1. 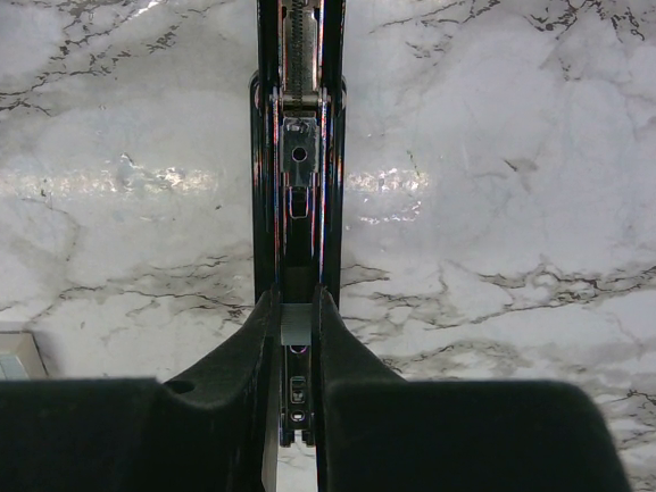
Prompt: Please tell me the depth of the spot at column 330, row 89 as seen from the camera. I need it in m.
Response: 0.132

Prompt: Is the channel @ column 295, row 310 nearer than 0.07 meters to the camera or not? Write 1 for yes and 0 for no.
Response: 0

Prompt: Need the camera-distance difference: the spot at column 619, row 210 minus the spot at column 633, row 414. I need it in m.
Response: -0.058

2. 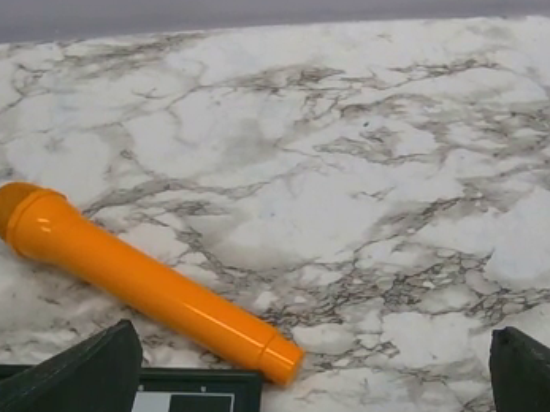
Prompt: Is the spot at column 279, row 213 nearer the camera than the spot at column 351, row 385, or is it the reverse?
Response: spot at column 351, row 385

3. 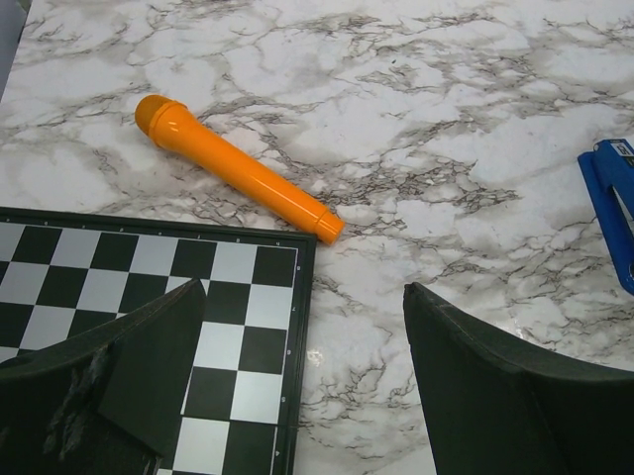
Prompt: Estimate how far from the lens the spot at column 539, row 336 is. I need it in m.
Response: 0.335

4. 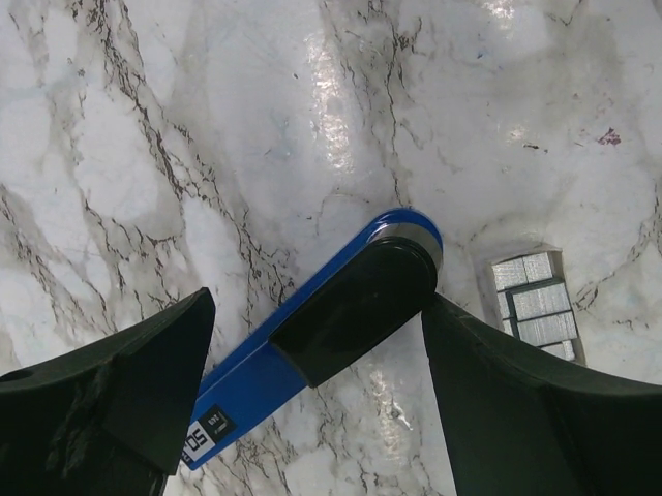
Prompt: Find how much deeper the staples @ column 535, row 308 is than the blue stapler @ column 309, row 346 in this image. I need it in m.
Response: 0.029

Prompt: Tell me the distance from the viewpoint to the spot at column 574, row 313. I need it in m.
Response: 0.169

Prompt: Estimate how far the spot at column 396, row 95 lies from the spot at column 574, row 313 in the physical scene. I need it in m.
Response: 0.120

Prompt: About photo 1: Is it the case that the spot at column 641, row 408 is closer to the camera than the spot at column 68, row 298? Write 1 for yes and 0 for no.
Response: 0

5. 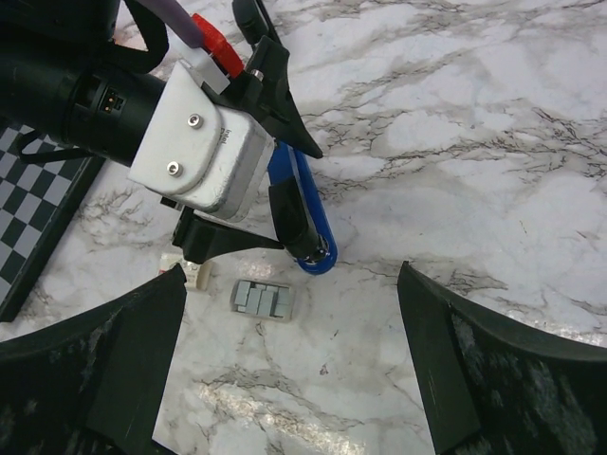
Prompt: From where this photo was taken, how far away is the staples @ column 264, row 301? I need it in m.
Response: 0.327

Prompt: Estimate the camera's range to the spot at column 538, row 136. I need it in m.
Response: 0.301

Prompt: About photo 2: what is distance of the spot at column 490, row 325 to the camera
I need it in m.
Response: 0.393

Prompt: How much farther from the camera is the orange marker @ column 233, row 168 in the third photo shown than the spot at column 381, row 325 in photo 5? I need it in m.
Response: 0.064

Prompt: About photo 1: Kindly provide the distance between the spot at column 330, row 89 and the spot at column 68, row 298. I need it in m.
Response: 0.138

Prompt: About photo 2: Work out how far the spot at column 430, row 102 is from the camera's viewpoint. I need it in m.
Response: 0.537

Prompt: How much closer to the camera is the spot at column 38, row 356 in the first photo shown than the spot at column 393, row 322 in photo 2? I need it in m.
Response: 0.208

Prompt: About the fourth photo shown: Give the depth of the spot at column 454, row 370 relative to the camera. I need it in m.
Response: 0.112

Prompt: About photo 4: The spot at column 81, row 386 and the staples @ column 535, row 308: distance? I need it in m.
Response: 0.163

